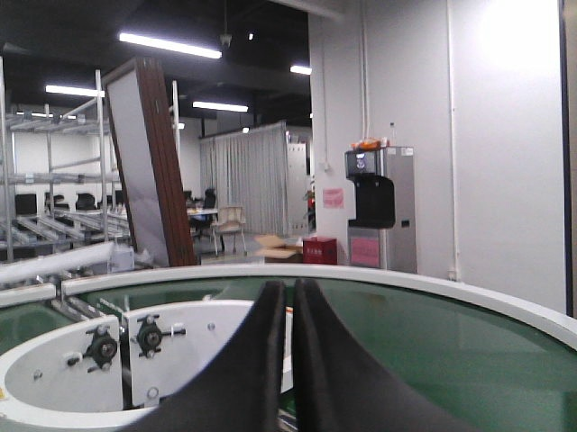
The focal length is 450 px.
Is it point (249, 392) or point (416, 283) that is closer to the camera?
point (249, 392)

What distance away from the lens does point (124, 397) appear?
1.15 m

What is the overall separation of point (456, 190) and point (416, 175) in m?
0.37

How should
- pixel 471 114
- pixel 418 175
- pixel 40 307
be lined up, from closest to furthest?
pixel 40 307 → pixel 471 114 → pixel 418 175

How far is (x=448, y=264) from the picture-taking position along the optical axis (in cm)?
350.2

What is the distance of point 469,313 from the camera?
120.6cm

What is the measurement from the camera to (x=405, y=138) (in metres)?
3.78

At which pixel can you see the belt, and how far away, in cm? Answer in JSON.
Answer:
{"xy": [468, 342], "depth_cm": 100.0}

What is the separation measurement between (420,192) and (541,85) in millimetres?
1137

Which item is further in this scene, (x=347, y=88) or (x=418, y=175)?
(x=347, y=88)

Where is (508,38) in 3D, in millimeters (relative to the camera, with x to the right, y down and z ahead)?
(1526, -1148, 3126)

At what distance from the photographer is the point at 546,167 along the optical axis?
2.96 meters

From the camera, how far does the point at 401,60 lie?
3.81m

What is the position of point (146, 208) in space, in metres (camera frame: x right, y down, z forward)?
(-0.705, 0.028, 2.223)

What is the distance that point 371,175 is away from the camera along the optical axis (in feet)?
11.30

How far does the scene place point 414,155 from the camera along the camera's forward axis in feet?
12.16

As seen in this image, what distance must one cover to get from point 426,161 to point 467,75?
2.331 ft

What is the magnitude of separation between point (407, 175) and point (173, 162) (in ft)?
6.92
